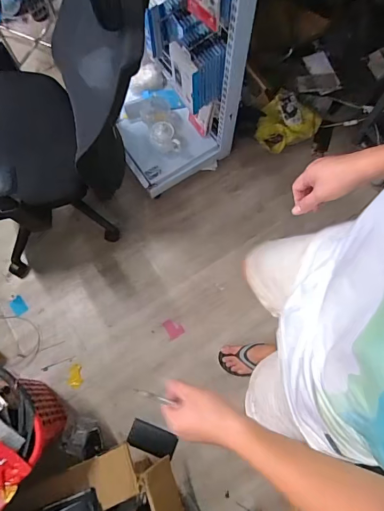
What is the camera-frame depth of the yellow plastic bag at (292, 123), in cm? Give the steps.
Edge pixels: (303, 104), (266, 149)
True span parallel to the image plane ≈ 24.6 cm
Span in the image = √((303 - 266)² + (149 - 104)²) = 58 px
Focal length ≈ 380 px
Distance = focal length · true span / span in the image = 380 · 24.6 / 58 = 161.2 cm
